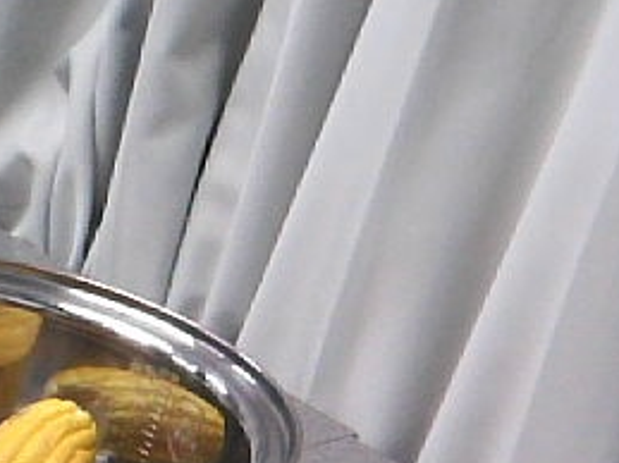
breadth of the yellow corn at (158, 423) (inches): 1.6
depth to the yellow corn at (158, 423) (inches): 21.3
